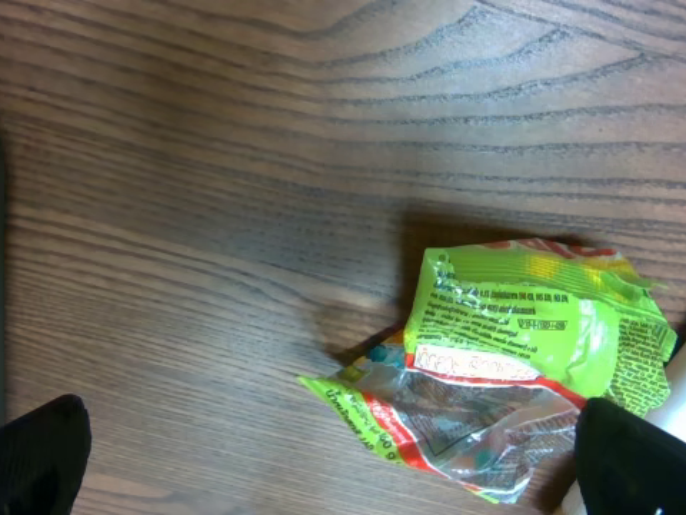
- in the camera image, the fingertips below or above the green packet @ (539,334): below
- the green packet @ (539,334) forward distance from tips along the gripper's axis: 6.2 cm
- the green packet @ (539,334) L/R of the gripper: right
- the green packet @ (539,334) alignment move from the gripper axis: 7.5 cm right, 2.2 cm down
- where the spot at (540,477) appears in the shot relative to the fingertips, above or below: below
